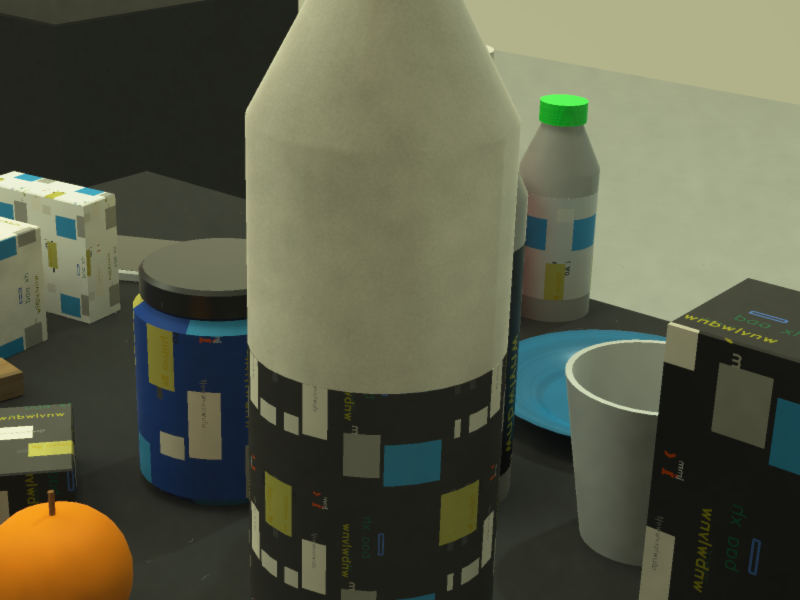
the box located at (x=69, y=242) camera distance: 87.3 cm
3D dist pixel (x=567, y=216) to the box located at (x=69, y=242): 30.7 cm
pixel (x=797, y=510) vs the jar located at (x=194, y=370) closest: Pixel (x=797, y=510)
camera-to-bottle located at (x=559, y=212) distance: 88.5 cm
